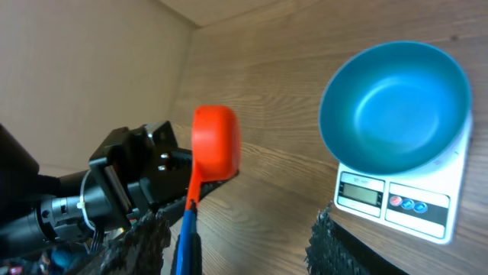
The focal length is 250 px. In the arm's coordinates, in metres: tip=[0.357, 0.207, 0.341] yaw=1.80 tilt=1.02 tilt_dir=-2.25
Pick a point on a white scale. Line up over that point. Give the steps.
White scale: pixel (409, 201)
Going straight down, the gripper lands at: (423, 219)
Gap right in the picture ≈ -0.012 m
Gap up in the picture ≈ 0.023 m
Picture right, in the arm's axes = (cos(yaw), sin(yaw)) = (cos(1.80), sin(1.80)) = (-0.227, 0.974)
Picture up, in the arm's axes = (-sin(yaw), cos(yaw)) = (-0.974, -0.227)
Move = gap right × picture right + gap up × picture up = -0.012 × (-0.227, 0.974) + 0.023 × (-0.974, -0.227) = (-0.020, -0.017) m
New position = tip + move = (0.357, 0.207) + (-0.020, -0.017) = (0.337, 0.190) m
Length of the move = √((-0.020)² + (-0.017)²) = 0.026 m
Lined up to begin with (within 0.02 m)? 0.026 ≥ 0.02, so no
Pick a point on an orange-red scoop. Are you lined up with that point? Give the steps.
Orange-red scoop: pixel (216, 134)
Going straight down, the gripper lands at: (423, 219)
Gap right in the picture ≈ -0.064 m
Gap up in the picture ≈ 0.061 m
Picture right, in the arm's axes = (cos(yaw), sin(yaw)) = (cos(1.80), sin(1.80)) = (-0.227, 0.974)
Picture up, in the arm's axes = (-sin(yaw), cos(yaw)) = (-0.974, -0.227)
Move = gap right × picture right + gap up × picture up = -0.064 × (-0.227, 0.974) + 0.061 × (-0.974, -0.227) = (-0.045, -0.076) m
New position = tip + move = (0.357, 0.207) + (-0.045, -0.076) = (0.312, 0.131) m
Length of the move = √((-0.045)² + (-0.076)²) = 0.088 m
Lined up (within 0.02 m)? 0.088 ≥ 0.02, so no
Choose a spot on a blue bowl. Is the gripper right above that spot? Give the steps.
Blue bowl: pixel (395, 104)
Going straight down, the gripper lands at: (423, 219)
Gap right in the picture ≈ -0.002 m
Gap up in the picture ≈ 0.154 m
Picture right, in the arm's axes = (cos(yaw), sin(yaw)) = (cos(1.80), sin(1.80)) = (-0.227, 0.974)
Picture up, in the arm's axes = (-sin(yaw), cos(yaw)) = (-0.974, -0.227)
Move = gap right × picture right + gap up × picture up = -0.002 × (-0.227, 0.974) + 0.154 × (-0.974, -0.227) = (-0.150, -0.037) m
New position = tip + move = (0.357, 0.207) + (-0.150, -0.037) = (0.207, 0.170) m
Length of the move = √((-0.150)² + (-0.037)²) = 0.154 m
Lined up (within 0.02 m)? 0.154 ≥ 0.02, so no
